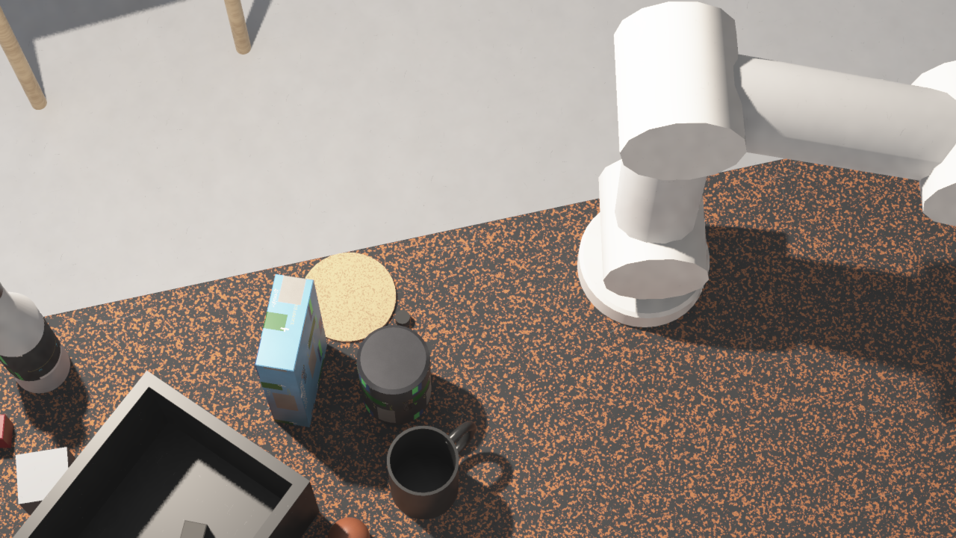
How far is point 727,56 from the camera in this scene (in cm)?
132.2

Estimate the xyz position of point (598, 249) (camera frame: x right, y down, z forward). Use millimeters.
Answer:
(131, -22, 1686)

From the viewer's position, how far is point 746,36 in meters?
2.875

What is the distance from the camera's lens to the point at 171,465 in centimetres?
161.7

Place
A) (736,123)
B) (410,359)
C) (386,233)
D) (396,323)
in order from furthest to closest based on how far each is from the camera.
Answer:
(386,233) > (396,323) > (410,359) > (736,123)

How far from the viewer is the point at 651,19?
1.328 metres

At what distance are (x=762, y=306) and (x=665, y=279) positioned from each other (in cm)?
16.4

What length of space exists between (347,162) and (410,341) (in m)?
1.238

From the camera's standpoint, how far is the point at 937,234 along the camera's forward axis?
5.704 feet

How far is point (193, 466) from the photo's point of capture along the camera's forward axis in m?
1.617

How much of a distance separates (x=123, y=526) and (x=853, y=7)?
6.078 ft

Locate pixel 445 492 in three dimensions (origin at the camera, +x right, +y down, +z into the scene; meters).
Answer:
(-0.032, 0.220, 1.532)

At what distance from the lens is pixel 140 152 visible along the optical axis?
2.761 metres

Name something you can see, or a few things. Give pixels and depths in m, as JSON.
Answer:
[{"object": "cap", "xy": [402, 318], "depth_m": 1.676}, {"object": "coaster", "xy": [352, 295], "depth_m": 1.694}]

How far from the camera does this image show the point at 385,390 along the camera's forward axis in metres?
1.542

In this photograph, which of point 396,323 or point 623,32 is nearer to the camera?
point 623,32

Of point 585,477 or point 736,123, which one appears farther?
point 585,477

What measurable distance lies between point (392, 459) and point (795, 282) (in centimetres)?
49.6
